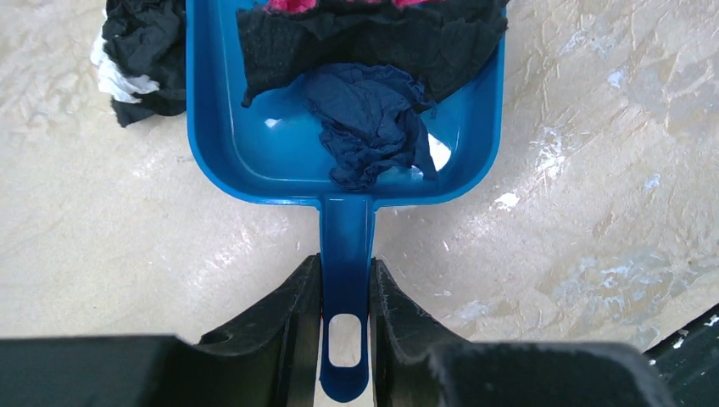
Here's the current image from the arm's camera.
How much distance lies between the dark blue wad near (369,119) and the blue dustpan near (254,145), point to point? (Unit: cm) About 5.0 centimeters
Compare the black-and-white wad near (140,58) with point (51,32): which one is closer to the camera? The black-and-white wad near (140,58)
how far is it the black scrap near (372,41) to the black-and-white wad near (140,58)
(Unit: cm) About 10.3 centimeters
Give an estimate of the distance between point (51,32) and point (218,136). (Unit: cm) About 12.6 centimeters
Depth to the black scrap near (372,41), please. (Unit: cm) About 12.2 centimeters
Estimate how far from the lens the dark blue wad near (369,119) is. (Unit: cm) About 13.5 centimeters
